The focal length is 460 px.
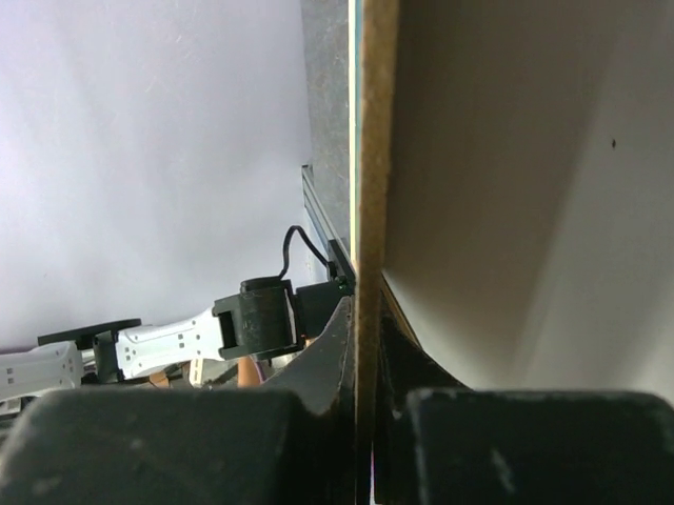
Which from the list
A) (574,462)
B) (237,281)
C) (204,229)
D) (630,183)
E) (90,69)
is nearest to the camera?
(574,462)

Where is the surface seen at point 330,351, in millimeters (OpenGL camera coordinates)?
(-1, -21, -95)

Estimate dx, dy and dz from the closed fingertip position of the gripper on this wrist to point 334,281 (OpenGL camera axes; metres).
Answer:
(-0.011, -0.017, -0.394)

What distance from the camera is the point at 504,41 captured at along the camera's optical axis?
0.713 feet

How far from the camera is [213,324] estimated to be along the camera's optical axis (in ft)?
1.690

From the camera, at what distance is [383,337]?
0.102 meters

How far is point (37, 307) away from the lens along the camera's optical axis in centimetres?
79.4

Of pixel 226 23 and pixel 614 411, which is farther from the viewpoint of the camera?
pixel 226 23

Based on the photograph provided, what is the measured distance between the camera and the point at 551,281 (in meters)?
0.222

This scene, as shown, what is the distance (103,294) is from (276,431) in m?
0.873

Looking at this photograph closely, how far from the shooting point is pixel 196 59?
64.7 cm

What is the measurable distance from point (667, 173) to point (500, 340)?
0.465 ft

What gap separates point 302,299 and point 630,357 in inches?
14.62

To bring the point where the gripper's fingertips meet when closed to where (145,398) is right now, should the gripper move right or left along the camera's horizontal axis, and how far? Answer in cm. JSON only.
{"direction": "left", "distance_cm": 2.4}

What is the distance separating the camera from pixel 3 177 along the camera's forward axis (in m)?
0.671

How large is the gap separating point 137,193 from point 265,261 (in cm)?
24.5

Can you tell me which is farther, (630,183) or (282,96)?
(282,96)

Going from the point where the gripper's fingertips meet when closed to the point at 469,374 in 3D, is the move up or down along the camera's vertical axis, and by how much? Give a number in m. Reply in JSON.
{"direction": "down", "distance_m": 0.064}

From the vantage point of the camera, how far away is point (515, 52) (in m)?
0.212

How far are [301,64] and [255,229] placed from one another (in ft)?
0.949

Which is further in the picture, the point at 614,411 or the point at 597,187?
the point at 597,187

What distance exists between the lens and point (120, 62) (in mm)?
629

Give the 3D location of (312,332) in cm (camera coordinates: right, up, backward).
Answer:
(-2.6, -9.0, -51.0)

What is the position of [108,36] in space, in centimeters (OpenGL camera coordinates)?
(-29.4, 28.1, -60.9)

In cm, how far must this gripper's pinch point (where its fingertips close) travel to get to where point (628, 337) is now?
12.2

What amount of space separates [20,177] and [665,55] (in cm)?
77.2

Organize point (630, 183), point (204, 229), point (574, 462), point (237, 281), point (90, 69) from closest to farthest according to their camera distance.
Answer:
point (574, 462), point (630, 183), point (90, 69), point (204, 229), point (237, 281)
